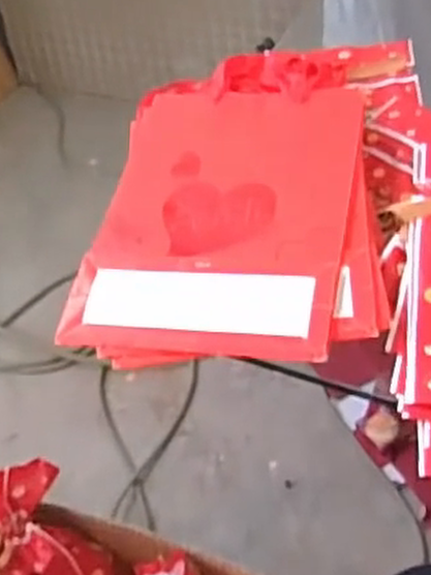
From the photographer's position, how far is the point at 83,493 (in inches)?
41.79

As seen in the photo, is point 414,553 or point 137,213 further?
point 414,553

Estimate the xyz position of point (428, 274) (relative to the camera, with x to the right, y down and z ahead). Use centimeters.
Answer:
(14.7, -0.9, 55.1)

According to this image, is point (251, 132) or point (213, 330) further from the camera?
point (251, 132)

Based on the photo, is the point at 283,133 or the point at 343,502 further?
the point at 343,502

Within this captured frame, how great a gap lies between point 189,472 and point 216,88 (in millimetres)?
529

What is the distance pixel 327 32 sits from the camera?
1.153 m

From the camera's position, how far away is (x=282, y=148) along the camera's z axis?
651 millimetres

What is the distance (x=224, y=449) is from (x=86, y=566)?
15.44 inches

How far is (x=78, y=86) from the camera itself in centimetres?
158.5

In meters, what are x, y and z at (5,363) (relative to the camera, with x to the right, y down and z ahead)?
(-0.303, 0.109, 1.229)

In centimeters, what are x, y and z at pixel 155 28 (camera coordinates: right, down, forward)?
(-10.7, -46.4, 144.3)

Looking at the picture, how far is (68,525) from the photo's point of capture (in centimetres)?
68.3

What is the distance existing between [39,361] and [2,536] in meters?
0.573

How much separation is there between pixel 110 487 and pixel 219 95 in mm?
564

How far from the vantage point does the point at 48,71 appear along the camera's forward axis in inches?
63.00

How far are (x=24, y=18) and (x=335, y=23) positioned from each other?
698 millimetres

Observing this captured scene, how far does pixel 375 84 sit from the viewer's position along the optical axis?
2.446ft

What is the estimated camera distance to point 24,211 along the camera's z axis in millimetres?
1460

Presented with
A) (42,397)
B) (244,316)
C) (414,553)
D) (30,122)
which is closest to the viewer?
(244,316)

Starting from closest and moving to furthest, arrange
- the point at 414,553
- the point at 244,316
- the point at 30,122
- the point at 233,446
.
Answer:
the point at 244,316
the point at 414,553
the point at 233,446
the point at 30,122

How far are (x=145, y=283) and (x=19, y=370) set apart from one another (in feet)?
2.255

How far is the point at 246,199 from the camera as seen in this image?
2.053 ft
